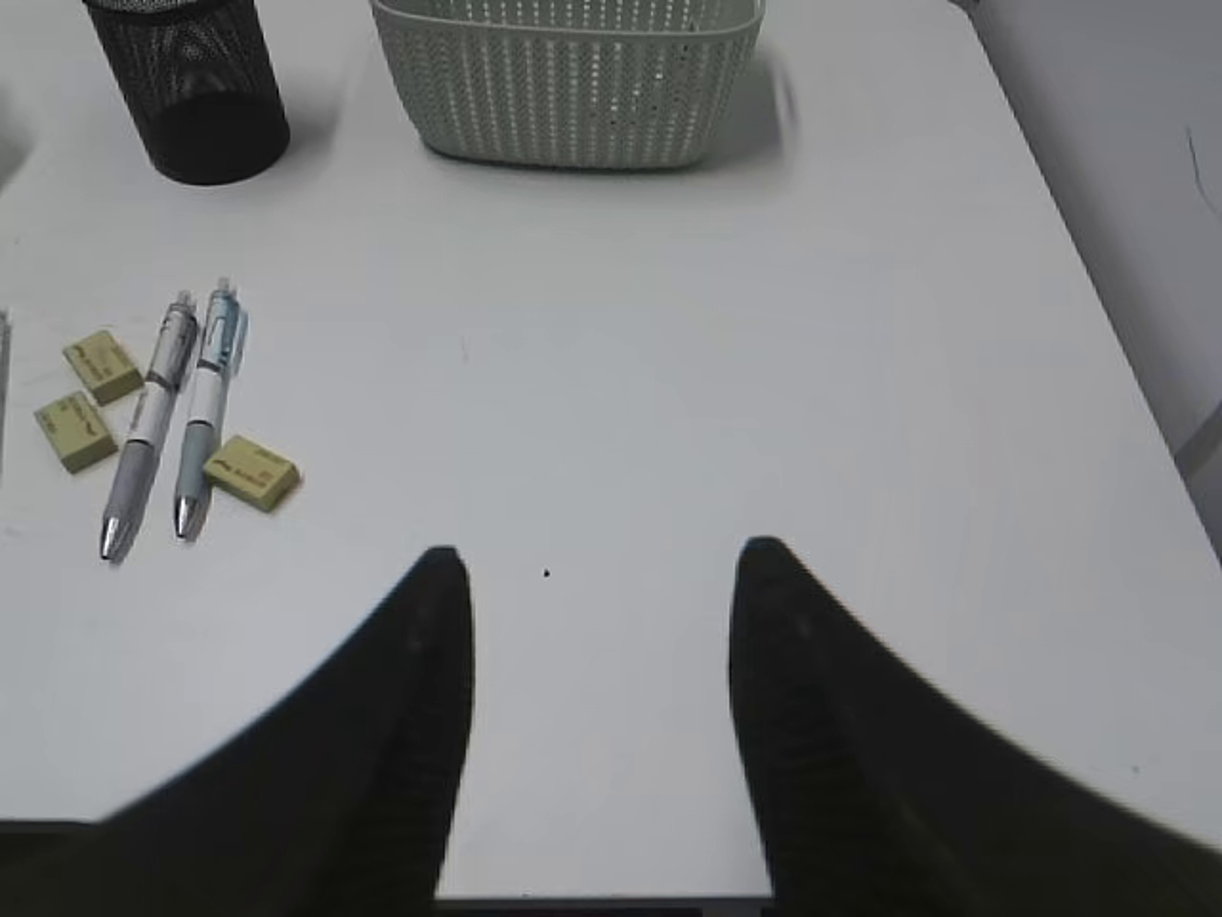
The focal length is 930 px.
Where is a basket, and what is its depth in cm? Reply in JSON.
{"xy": [569, 85], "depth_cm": 46.4}
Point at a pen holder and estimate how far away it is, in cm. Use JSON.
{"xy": [188, 58], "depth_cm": 45.3}
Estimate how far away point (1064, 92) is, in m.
0.545
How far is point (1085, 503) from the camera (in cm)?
39.6
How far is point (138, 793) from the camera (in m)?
0.313
